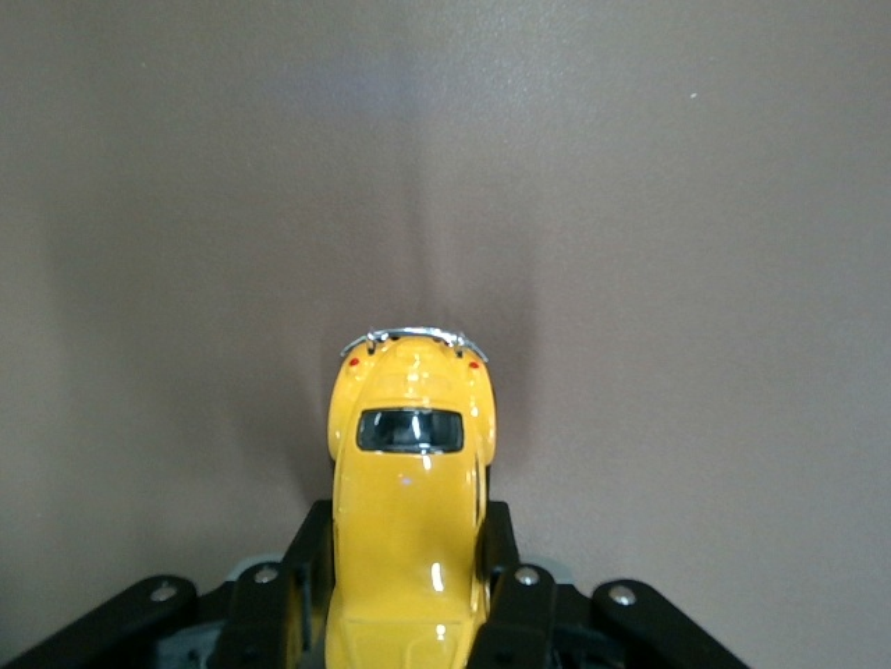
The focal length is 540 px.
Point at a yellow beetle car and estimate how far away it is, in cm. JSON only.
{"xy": [412, 400], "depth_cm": 13.8}
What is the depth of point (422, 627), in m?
0.13
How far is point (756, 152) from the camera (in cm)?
15.9
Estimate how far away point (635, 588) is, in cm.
10.8
